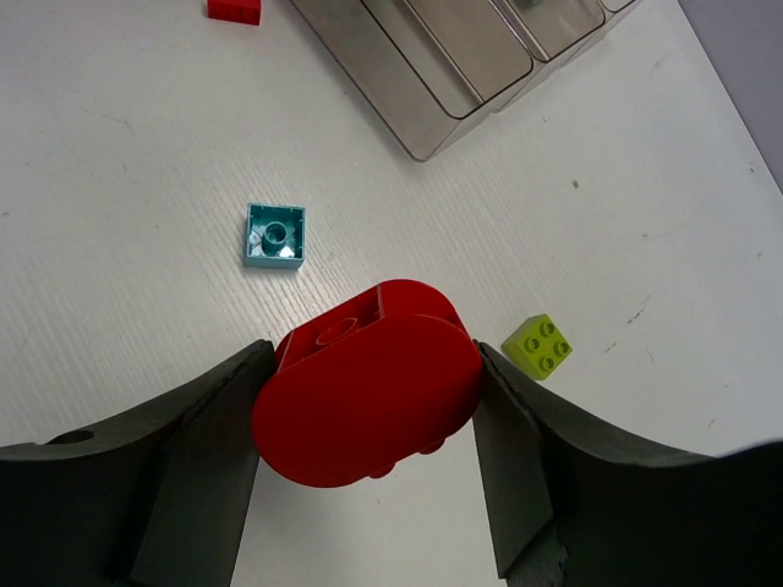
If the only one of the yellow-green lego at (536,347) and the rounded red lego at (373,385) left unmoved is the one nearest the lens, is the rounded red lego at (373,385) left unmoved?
Yes.
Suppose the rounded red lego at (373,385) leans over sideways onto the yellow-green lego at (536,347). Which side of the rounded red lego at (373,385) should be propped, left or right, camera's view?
Right.
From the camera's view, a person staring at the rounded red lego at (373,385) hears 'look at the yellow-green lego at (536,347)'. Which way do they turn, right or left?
Right.
